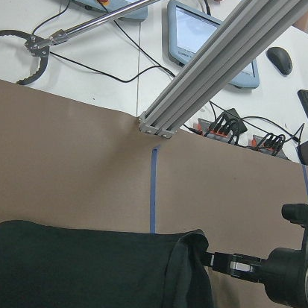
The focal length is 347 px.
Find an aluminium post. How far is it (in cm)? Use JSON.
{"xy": [232, 50], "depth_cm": 45.8}
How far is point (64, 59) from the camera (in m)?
0.755
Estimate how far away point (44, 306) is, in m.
0.432
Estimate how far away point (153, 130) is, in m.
0.629
